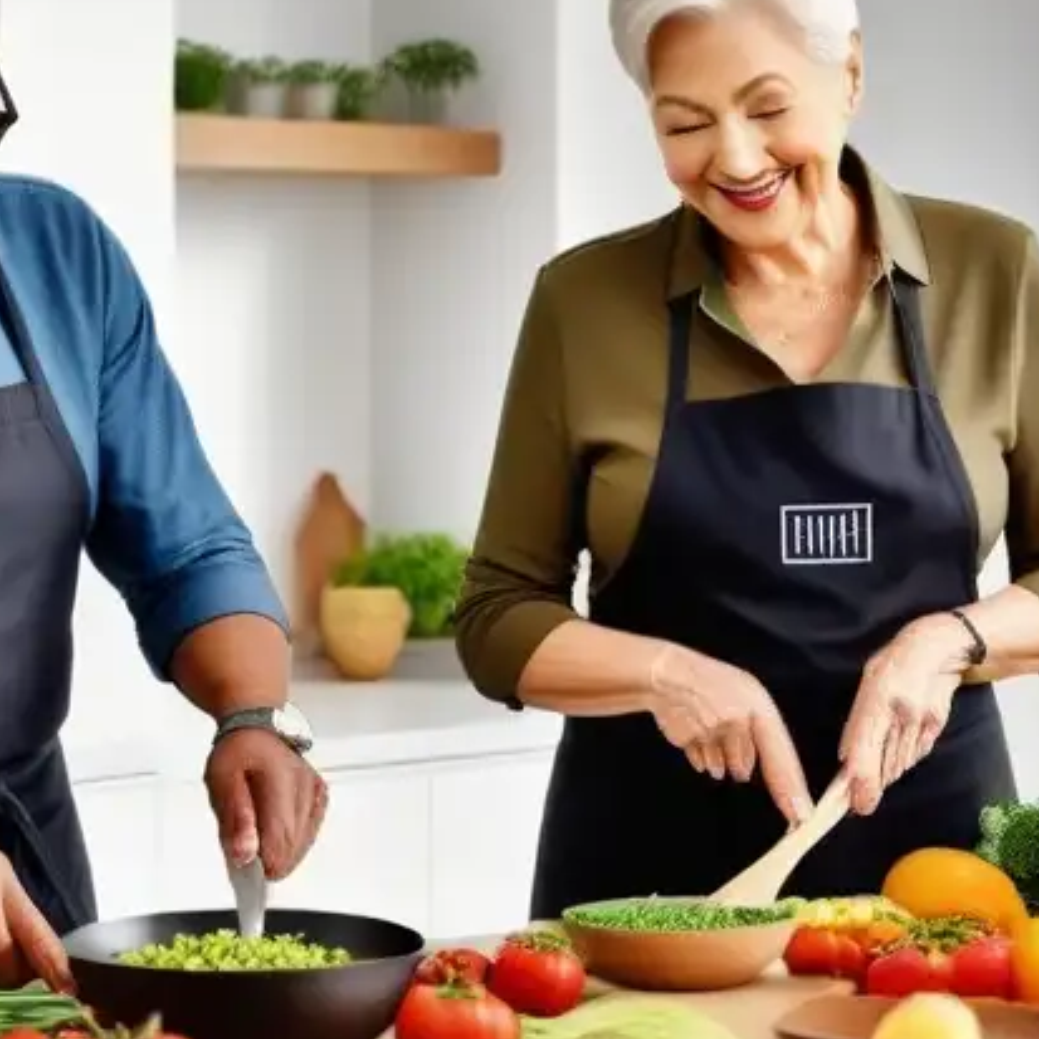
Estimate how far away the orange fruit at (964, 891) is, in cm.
260.0
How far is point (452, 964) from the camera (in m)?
2.307
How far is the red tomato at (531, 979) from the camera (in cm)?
232.8
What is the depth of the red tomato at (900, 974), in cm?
230.7
